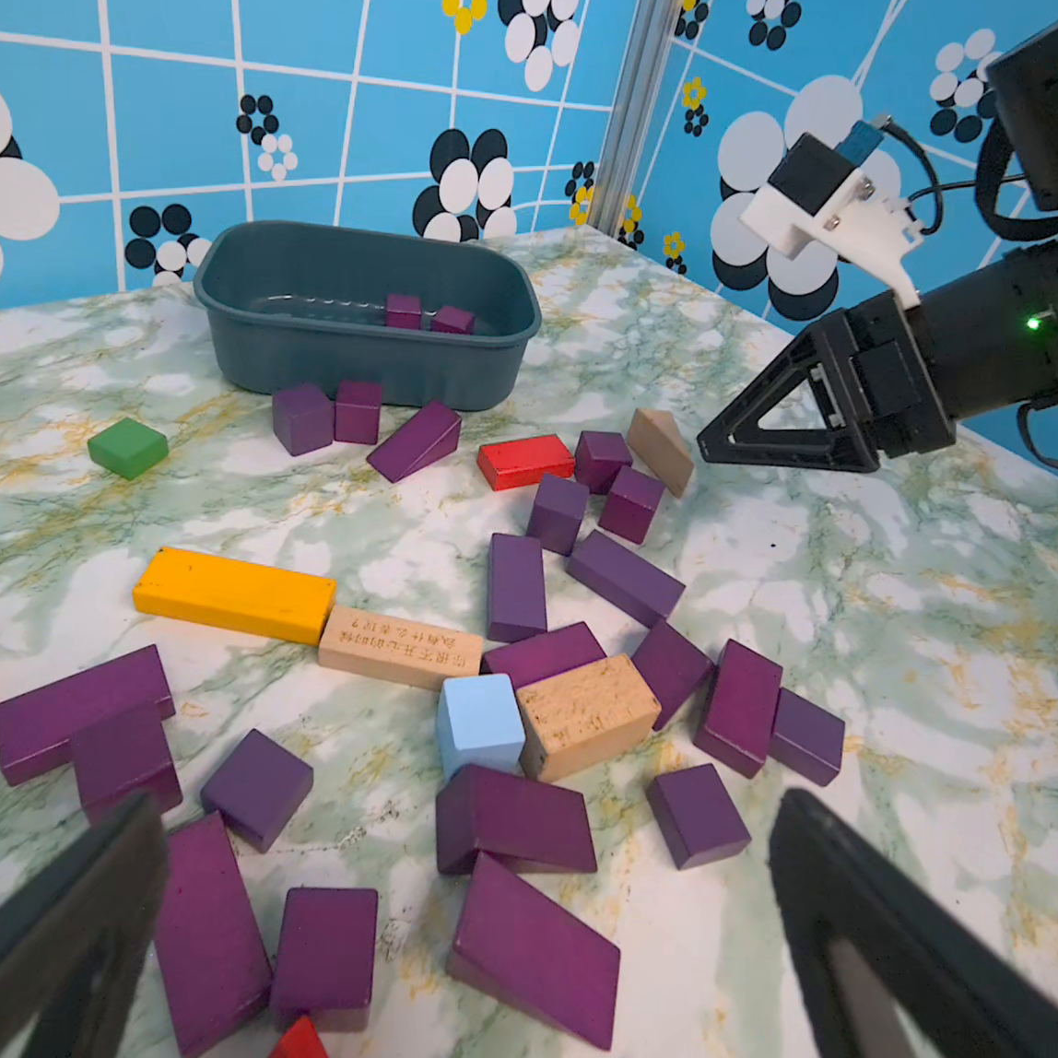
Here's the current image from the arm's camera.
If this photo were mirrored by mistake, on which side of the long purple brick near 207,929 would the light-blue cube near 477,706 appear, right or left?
left
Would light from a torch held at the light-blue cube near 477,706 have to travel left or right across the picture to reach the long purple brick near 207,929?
left
